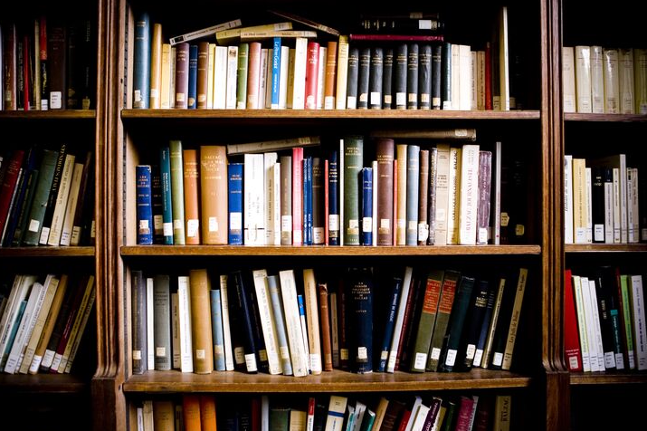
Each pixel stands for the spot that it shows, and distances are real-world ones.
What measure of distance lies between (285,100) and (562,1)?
88cm

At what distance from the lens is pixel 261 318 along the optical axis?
51.8 inches

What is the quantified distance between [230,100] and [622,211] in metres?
1.22

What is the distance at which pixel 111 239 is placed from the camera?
4.04 ft

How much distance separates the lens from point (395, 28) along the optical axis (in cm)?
131

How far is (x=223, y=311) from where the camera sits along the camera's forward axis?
133 centimetres

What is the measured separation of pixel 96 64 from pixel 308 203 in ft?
2.32

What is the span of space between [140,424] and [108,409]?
6.1 inches

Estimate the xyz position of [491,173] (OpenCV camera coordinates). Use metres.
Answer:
(0.50, -0.13, 1.33)

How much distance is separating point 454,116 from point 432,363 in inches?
28.6

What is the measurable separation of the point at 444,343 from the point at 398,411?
0.80 ft

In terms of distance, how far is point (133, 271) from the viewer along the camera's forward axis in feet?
4.35

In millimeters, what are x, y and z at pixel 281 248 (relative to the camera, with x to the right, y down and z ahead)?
(-116, 92, 1250)

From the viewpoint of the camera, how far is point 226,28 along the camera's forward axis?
4.47 feet

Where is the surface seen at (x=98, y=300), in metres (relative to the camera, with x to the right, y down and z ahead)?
(-0.61, 0.23, 1.21)

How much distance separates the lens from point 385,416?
4.35 feet

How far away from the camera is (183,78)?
4.33 feet

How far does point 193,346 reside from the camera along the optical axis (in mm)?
1327
